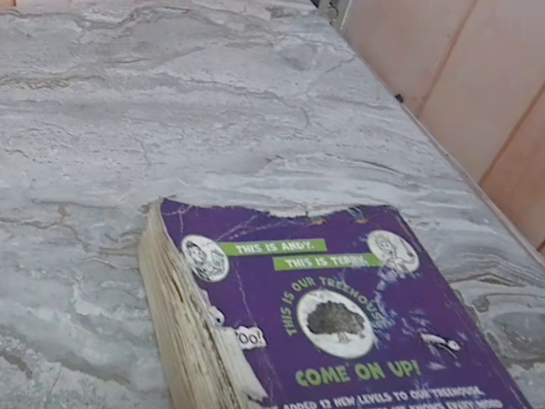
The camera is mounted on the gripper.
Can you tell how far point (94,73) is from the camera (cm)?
About 37.4 centimetres.

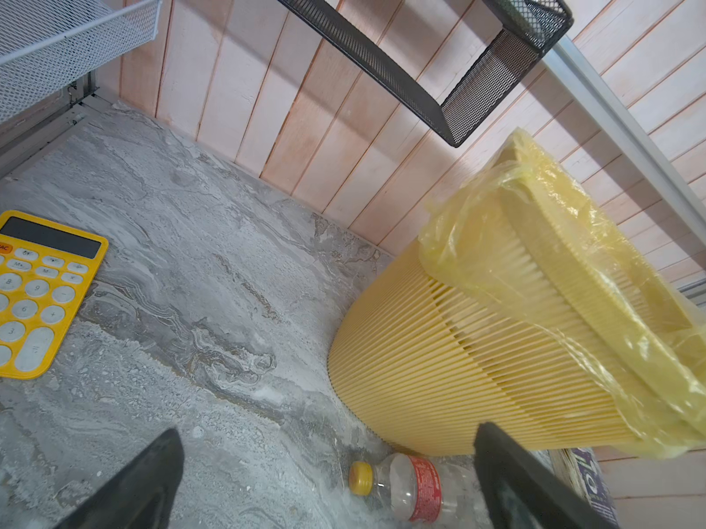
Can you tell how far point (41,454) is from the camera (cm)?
About 20.5 centimetres.

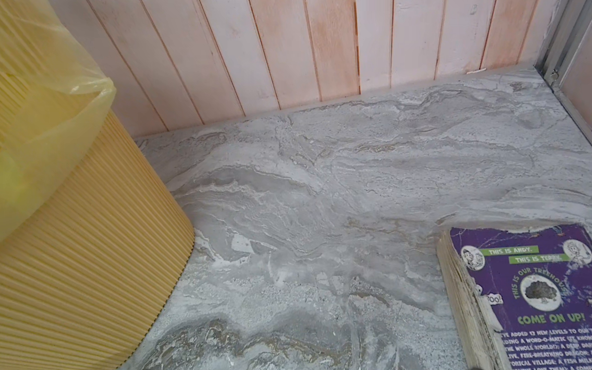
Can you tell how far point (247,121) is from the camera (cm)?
About 51.3 centimetres.

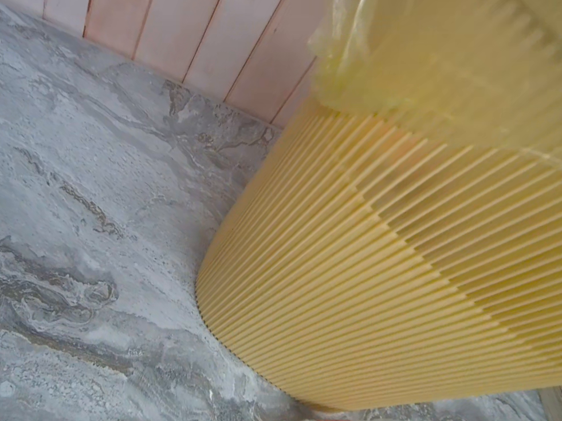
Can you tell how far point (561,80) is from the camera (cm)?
About 14.8 centimetres.

